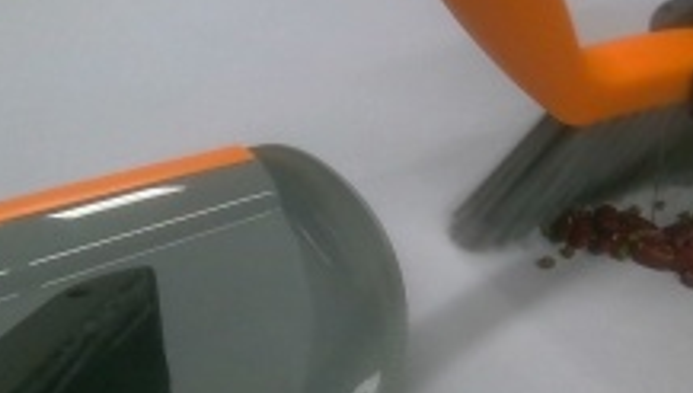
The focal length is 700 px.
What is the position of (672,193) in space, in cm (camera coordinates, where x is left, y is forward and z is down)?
(-13.9, 28.5, -0.1)

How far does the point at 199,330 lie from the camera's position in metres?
0.20

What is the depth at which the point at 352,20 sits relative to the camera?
373 millimetres

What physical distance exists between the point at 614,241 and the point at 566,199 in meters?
0.02

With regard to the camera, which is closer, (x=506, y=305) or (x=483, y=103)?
(x=506, y=305)

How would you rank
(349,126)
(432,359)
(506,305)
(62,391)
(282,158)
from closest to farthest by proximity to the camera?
(62,391) → (432,359) → (506,305) → (282,158) → (349,126)

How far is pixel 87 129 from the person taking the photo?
268 millimetres

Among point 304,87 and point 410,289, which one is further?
point 304,87

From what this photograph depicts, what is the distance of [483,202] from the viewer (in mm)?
255

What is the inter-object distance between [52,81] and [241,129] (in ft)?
0.26

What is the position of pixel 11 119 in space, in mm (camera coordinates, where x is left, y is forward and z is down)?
(123, 267, -28)

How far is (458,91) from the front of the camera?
0.33 metres

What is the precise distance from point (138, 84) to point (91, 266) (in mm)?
111

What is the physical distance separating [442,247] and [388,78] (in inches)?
4.55

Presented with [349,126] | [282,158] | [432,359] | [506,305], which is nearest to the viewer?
[432,359]

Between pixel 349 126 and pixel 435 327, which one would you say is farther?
pixel 349 126

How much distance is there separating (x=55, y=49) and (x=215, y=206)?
12.7 cm

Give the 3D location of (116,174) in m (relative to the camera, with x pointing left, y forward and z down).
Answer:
(0.078, 0.245, -0.007)

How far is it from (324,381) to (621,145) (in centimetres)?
14.2

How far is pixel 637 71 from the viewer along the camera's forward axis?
207mm

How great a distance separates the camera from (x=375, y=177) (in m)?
0.27

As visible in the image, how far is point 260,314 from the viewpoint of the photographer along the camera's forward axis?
20.4 cm

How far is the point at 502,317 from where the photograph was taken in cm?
21.7
